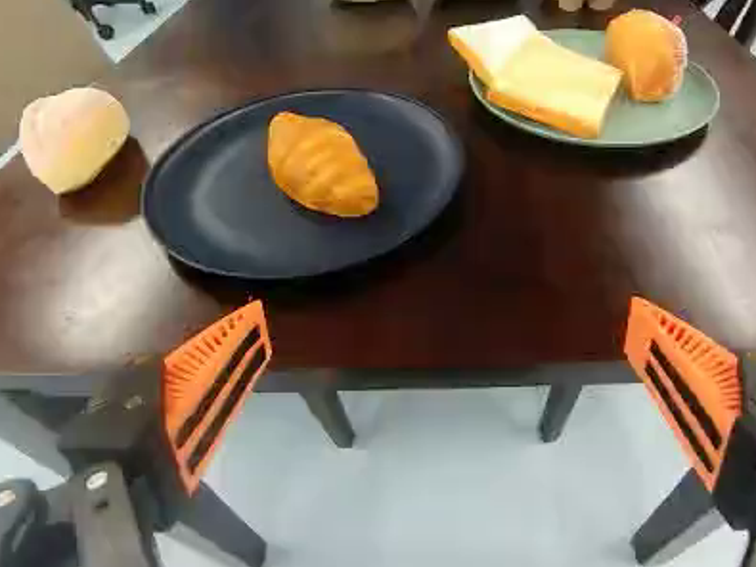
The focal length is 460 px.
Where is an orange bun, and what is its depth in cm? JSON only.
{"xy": [647, 56], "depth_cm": 45.4}
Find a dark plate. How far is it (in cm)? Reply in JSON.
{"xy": [198, 204], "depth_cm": 35.6}
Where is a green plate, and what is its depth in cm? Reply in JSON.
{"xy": [659, 125], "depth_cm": 44.0}
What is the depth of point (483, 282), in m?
0.307
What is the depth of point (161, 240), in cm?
30.9
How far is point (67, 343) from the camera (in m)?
0.271
